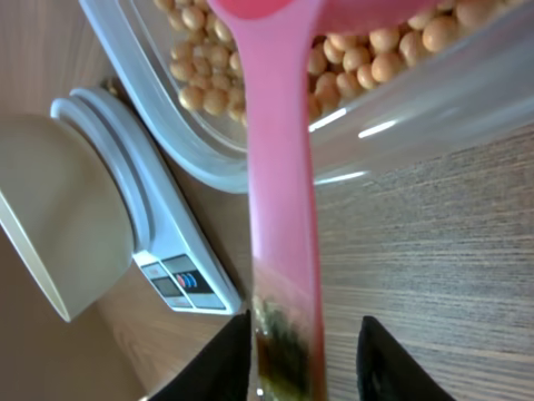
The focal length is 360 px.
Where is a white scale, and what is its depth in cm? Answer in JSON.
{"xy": [174, 256], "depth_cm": 29.6}
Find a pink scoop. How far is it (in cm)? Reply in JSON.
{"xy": [276, 26], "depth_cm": 5.8}
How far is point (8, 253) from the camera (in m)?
0.87
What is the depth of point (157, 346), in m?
0.61
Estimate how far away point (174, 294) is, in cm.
35.6
